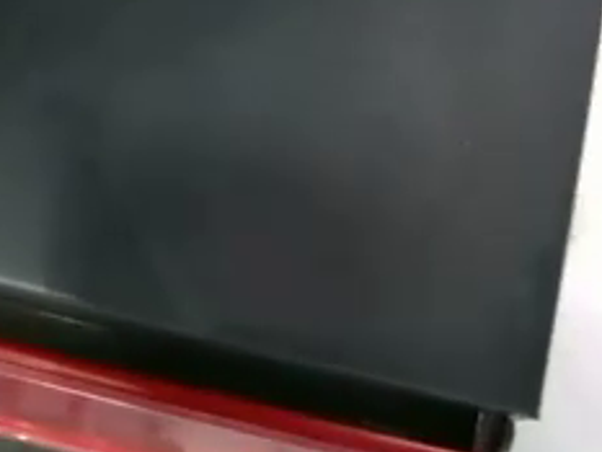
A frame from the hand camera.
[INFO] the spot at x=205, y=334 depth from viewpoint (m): 0.142
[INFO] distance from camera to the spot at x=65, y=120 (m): 0.149
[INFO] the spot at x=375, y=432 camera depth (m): 0.149
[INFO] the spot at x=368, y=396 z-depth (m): 0.147
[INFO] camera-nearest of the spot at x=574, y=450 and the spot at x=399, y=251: spot at x=399, y=251
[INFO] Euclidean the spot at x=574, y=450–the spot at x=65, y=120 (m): 1.056
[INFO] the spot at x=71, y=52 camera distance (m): 0.151
